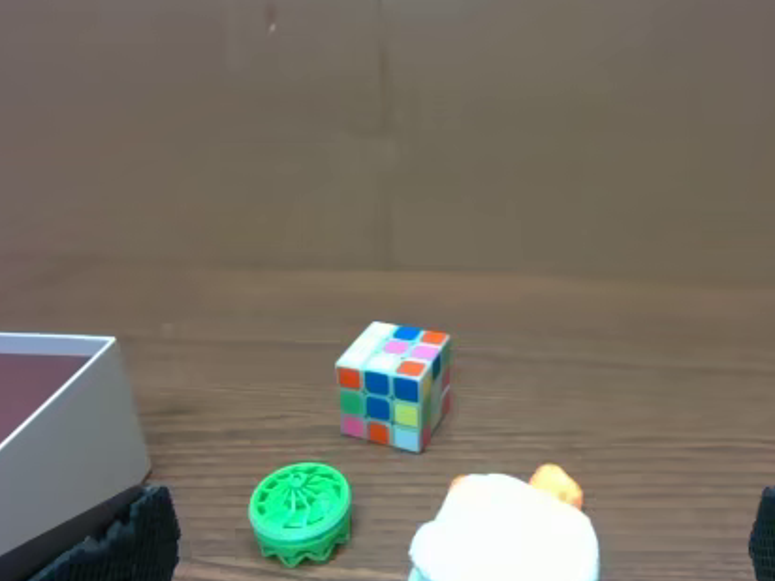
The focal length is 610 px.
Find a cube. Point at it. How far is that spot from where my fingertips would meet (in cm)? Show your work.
Where the fingertips would meet: pixel (454, 522), depth: about 9.5 cm
Cube: pixel (395, 363), depth: about 37.4 cm
Ahead = object depth - fingertip depth = 37.4 - 9.5 = 27.9 cm
Right of the fingertips: about -3.6 cm
Down from the fingertips: about 0.5 cm
Straight-line distance = sqrt(ahead^2 + right^2 + down^2) = sqrt(27.9^2 + (-3.6)^2 + 0.5^2) = 28.1 cm
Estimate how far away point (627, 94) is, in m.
0.55
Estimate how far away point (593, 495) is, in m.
0.35
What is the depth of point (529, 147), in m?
0.58
